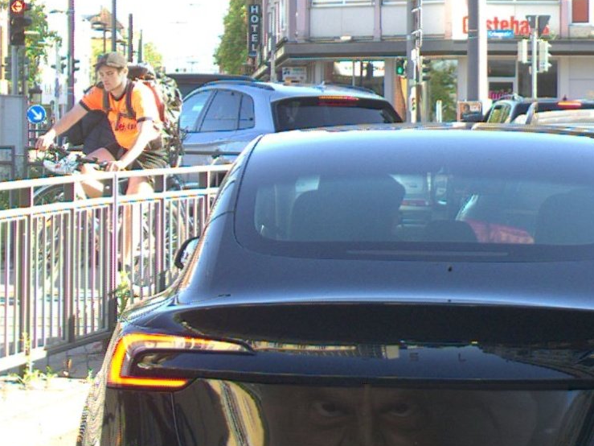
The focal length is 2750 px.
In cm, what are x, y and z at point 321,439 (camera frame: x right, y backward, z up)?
(5, -611, -48)

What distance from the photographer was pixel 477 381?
20.8ft

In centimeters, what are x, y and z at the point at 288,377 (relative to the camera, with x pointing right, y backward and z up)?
(-2, -642, -36)

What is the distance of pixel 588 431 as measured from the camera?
20.9 ft

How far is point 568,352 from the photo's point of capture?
6360 millimetres

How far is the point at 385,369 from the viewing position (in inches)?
252

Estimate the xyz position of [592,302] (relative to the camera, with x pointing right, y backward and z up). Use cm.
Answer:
(69, -642, -18)

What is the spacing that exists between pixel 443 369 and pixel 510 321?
209 mm

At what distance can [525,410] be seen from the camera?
6367 millimetres

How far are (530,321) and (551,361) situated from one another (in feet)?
0.35

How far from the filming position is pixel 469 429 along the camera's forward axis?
640 cm

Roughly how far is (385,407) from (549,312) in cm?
44

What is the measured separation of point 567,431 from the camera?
6.36 m

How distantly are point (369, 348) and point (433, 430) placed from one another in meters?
0.24

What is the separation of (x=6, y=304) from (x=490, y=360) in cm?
650

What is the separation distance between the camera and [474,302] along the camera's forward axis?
641cm

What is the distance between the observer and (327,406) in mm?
6436

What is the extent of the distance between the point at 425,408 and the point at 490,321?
25 centimetres
